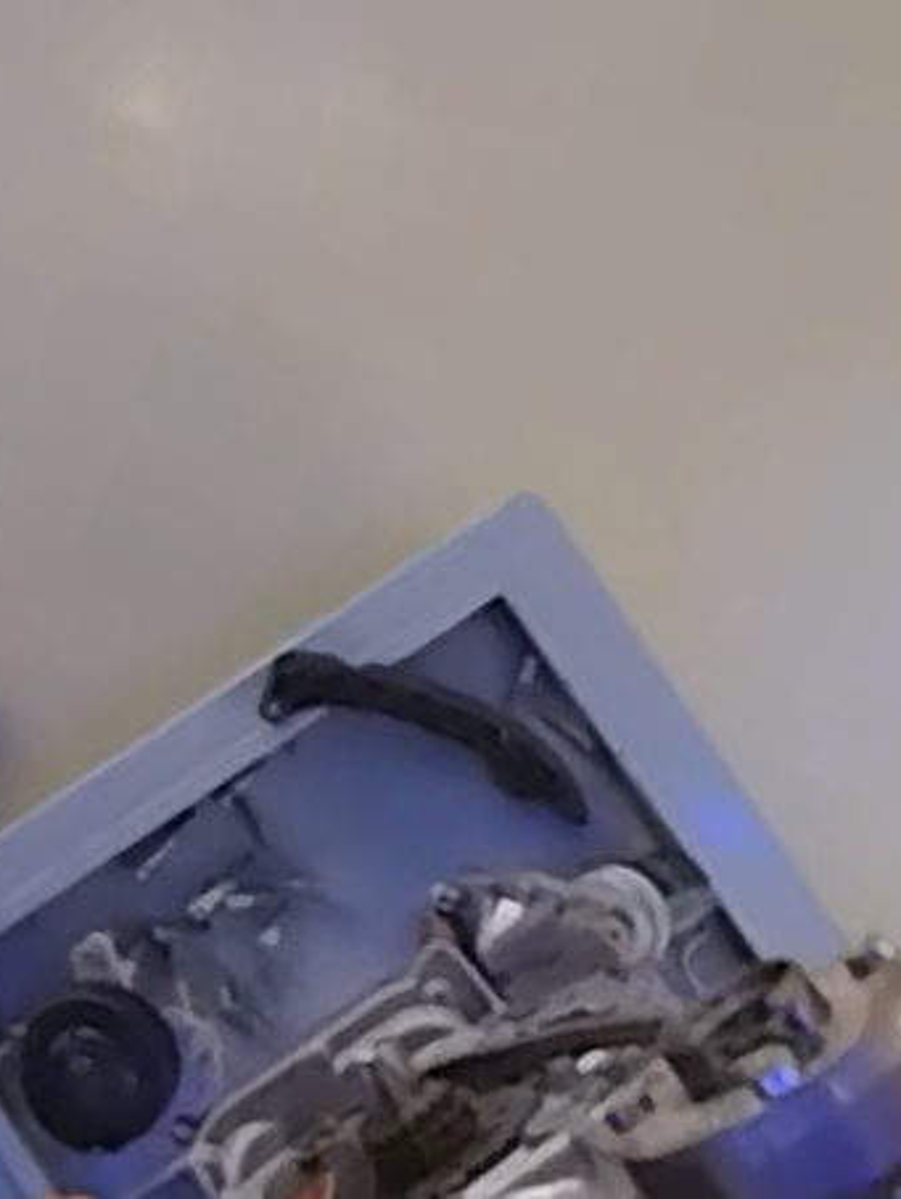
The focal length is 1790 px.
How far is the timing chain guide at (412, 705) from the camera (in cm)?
126.8
